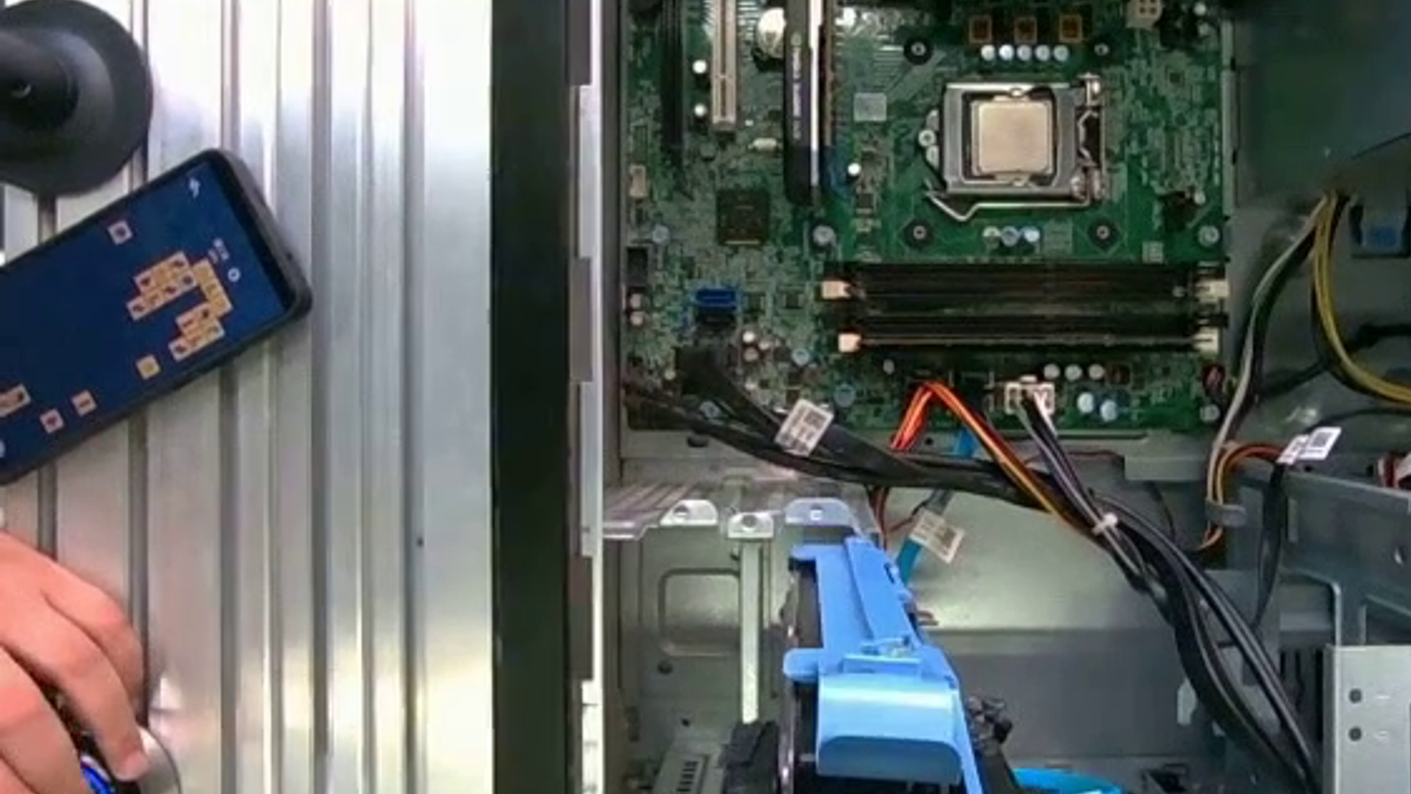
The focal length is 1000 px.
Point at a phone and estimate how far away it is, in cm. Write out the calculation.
Location: (119, 310)
Opposite edges: (69, 229), (162, 393)
Span in pixels = √((162 − 69)² + (393 − 229)²) = 189 px
True span ≈ 7.9 cm
Depth = focal length × true span / span in pixels = 1000 × 7.9 / 189 = 41.8 cm
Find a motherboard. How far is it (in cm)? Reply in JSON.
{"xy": [922, 141], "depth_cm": 40.1}
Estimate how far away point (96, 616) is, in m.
0.410
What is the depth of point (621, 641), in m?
0.415
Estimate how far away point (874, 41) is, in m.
0.405
